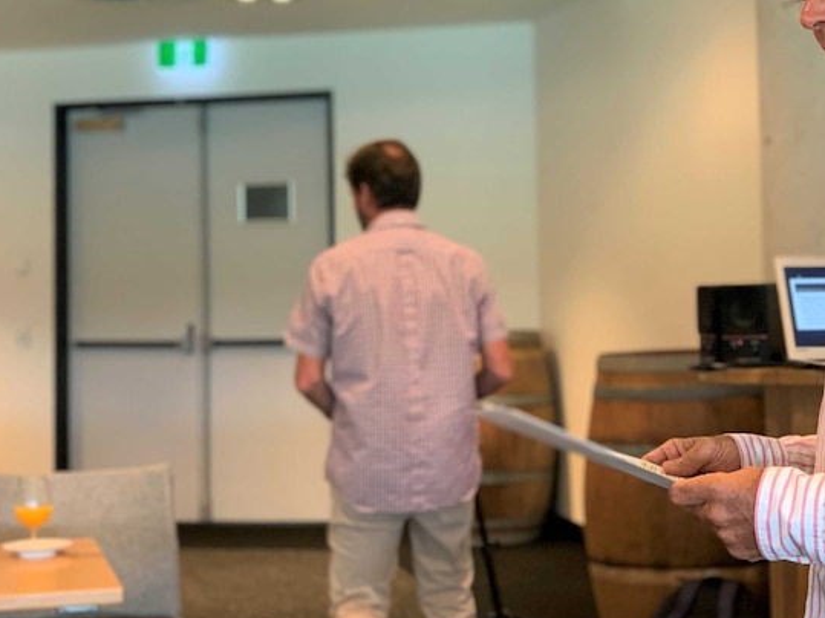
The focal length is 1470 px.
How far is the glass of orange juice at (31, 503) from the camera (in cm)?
332.6
